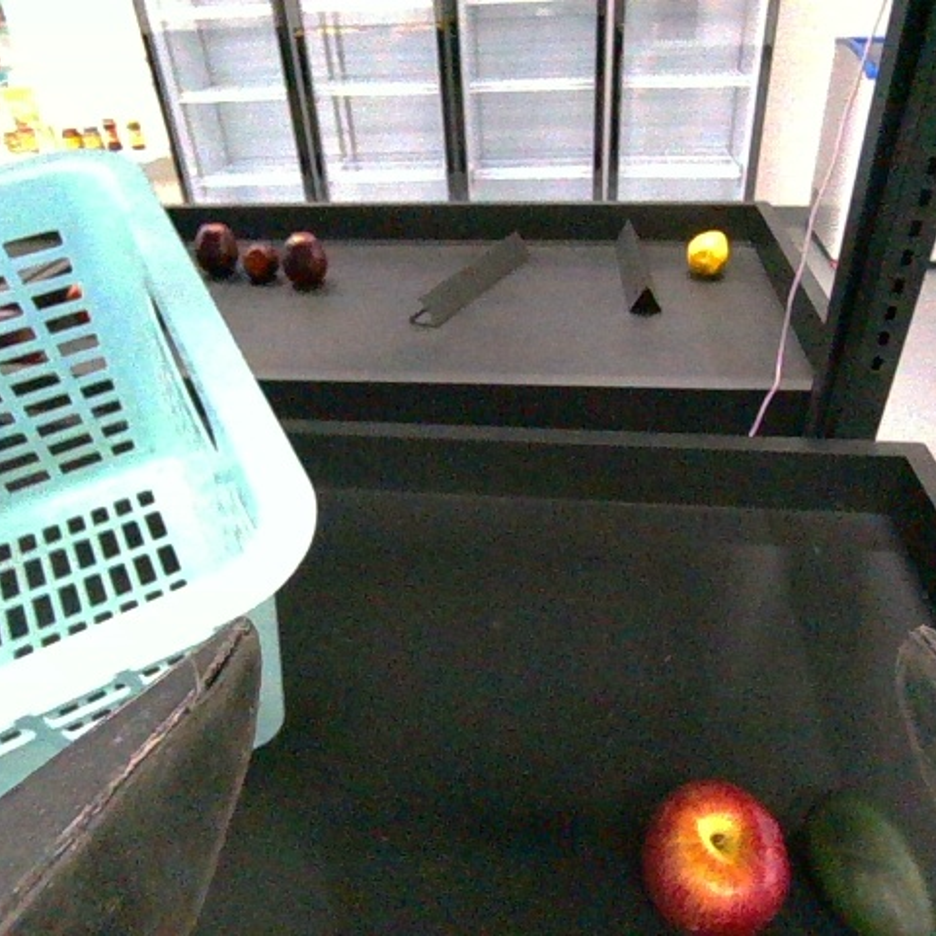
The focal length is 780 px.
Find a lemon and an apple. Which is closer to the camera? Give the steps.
Lemon: pixel (706, 250), depth ≈ 126.4 cm
Apple: pixel (714, 858), depth ≈ 42.1 cm
Depths: 42.1 < 126.4
Closer to the camera: apple
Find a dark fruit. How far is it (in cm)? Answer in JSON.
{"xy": [866, 874], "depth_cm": 42.6}
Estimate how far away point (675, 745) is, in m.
0.545
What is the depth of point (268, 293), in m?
1.281
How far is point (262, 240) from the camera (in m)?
1.505
